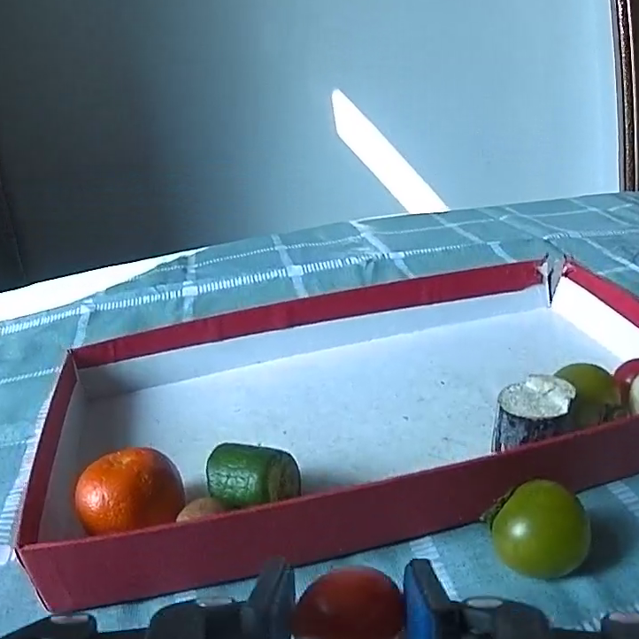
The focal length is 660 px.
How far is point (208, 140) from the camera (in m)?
1.142
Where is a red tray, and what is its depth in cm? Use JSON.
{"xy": [281, 538], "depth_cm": 22.8}
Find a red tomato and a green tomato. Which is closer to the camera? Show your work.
Red tomato: pixel (347, 618), depth ≈ 13.3 cm
Green tomato: pixel (542, 529), depth ≈ 21.1 cm
Depths: 13.3 < 21.1
Closer to the camera: red tomato
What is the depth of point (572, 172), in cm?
111.7
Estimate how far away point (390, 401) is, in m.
0.340
